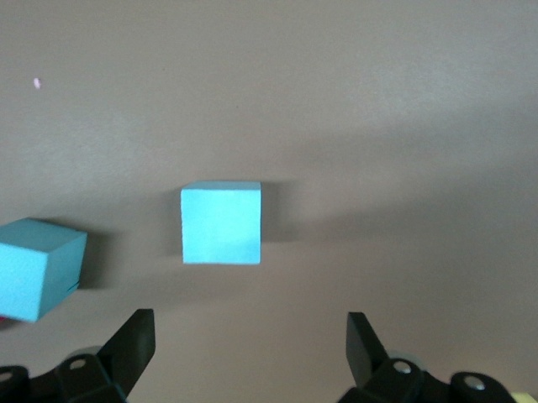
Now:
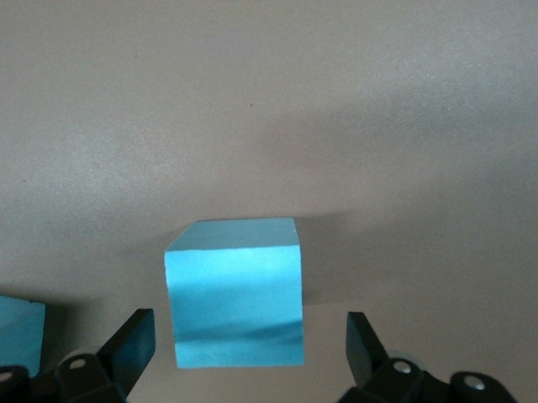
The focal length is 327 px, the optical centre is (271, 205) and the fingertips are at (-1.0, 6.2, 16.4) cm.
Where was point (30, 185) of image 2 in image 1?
[84, 149]
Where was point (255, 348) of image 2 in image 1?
[231, 250]
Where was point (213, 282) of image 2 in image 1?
[209, 210]
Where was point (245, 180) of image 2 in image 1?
[230, 155]
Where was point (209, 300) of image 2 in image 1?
[206, 221]
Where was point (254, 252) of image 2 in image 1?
[234, 192]
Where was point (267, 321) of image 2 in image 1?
[239, 235]
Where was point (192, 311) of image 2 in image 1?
[195, 227]
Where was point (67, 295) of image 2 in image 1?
[104, 227]
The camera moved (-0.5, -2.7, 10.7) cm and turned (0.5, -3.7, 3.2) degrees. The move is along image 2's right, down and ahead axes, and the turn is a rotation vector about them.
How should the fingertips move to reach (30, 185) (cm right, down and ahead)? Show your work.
Match in image 1: (84, 149)
Lens distortion: small
With the camera's turn undone = (84, 149) rotated by (-0.5, 3.7, -3.2) degrees = (109, 163)
Shift in x = 109 - 30 = 79 px
Pixels from centre = 109 - 271 = -162 px
Depth = (focal length * move right - pixels from centre * move ahead) / shift = (327 * (-0.5) - (-162) * 10.7) / 79 = (-163.5 - (-1733.4)) / 79 = 1569.9 / 79 = 19.9 cm
Right of the camera ~ -14.9 cm
Down from the camera ~ -1.2 cm
Offset = (right, down, depth) - fingertips = (-14.9, -1.2, 19.9) - (-1.0, 6.2, 16.4) = (-13.9, -7.4, 3.5) cm
Between the fingers? no
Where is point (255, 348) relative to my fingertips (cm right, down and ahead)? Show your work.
Match in image 1: (231, 250)
Lens distortion: small
With the camera's turn undone = (231, 250) rotated by (-0.5, 3.7, -3.2) degrees = (255, 254)
Shift in y = 254 - 348 = -94 px
Pixels from centre = 254 - 205 = 49 px
Depth = (focal length * move down - pixels from centre * move ahead) / shift = (327 * (-2.7) - 49 * 10.7) / (-94) = (-882.9 - 524.3) / (-94) = -1407.2 / (-94) = 15.0 cm
Right of the camera = (x - centre x) * depth / focal length = (255 - 271) * 15.0 / 327 = -0.7 cm
Down from the camera = (y - centre y) * depth / focal length = (348 - 205) * 15.0 / 327 = 6.6 cm
Offset = (right, down, depth) - fingertips = (-0.7, 6.6, 15.0) - (-1.0, 6.2, 16.4) = (0.3, 0.4, -1.4) cm
Between the fingers? yes
